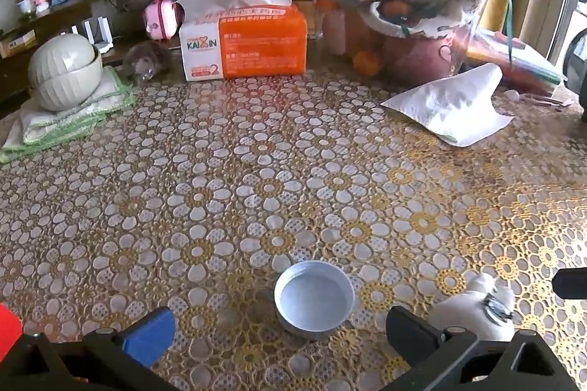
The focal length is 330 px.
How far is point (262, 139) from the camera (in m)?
0.261
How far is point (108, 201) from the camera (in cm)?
22.3
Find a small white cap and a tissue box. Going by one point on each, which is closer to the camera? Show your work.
Small white cap: at (314, 299), depth: about 16.6 cm
Tissue box: at (243, 44), depth: about 29.6 cm
Compare the depths: 16.6 < 29.6
Closer to the camera: small white cap
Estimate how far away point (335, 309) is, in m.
0.162
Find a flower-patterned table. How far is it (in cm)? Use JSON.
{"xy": [241, 166], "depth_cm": 24.2}
